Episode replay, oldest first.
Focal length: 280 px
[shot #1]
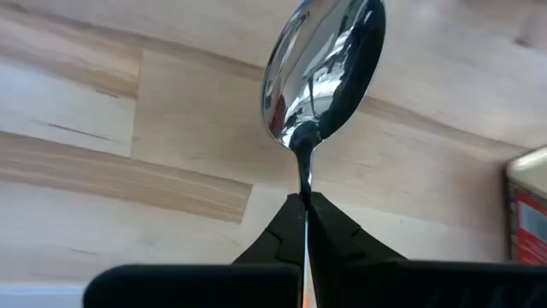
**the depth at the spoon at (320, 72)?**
Around 9.5 cm

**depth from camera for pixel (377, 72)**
Around 11.0 cm

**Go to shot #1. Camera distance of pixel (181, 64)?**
Around 10.2 cm

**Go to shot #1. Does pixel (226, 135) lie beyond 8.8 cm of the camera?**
Yep

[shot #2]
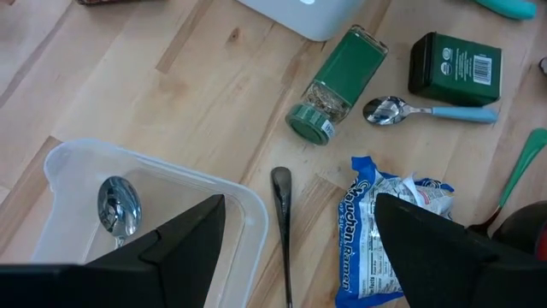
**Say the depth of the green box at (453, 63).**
Around 27.3 cm

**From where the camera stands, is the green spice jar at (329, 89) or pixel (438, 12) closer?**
The green spice jar at (329, 89)

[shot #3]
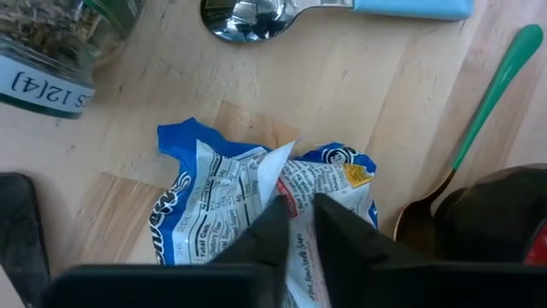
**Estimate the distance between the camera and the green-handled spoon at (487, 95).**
Around 18.4 cm

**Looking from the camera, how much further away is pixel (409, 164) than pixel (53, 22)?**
Around 10.3 cm

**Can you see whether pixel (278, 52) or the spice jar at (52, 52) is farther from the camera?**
Pixel (278, 52)

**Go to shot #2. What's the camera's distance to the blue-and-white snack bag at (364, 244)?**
Around 22.9 cm

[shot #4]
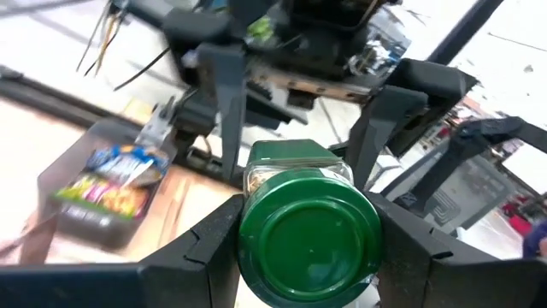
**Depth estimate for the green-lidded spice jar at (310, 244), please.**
Around 8.4 cm

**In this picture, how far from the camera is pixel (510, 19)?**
Around 360.4 cm

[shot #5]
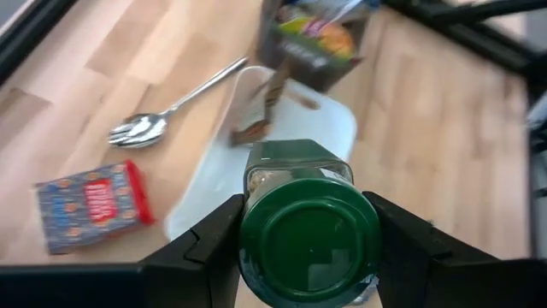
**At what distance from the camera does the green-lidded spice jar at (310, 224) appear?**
Around 8.1 cm

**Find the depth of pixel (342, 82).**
Around 41.9 cm

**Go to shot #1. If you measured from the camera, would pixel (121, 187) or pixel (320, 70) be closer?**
Pixel (320, 70)

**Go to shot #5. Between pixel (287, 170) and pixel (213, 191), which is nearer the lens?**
Pixel (287, 170)

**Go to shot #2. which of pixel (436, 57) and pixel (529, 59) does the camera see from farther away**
Pixel (529, 59)

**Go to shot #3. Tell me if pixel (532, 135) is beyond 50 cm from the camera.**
Nope

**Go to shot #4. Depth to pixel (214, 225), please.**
Around 7.7 cm

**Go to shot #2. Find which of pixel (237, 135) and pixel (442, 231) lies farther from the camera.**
Pixel (237, 135)

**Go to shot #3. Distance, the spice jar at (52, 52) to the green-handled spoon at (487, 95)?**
Around 23.2 cm

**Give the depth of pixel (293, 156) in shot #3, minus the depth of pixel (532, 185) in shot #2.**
-15.6 cm

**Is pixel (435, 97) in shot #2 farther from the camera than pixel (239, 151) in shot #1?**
Yep

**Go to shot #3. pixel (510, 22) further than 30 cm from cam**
Nope

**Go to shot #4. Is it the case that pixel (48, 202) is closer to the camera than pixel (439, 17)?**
Yep

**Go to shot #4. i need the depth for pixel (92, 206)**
Around 36.0 cm

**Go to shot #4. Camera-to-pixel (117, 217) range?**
Around 36.9 cm

